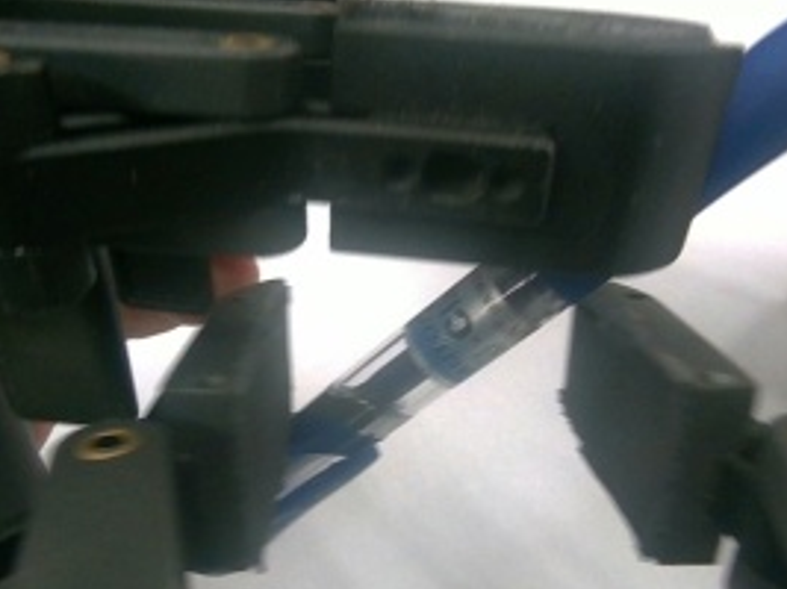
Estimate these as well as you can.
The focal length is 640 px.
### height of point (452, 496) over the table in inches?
0.0

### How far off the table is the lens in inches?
6.1

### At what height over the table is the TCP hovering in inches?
2.8

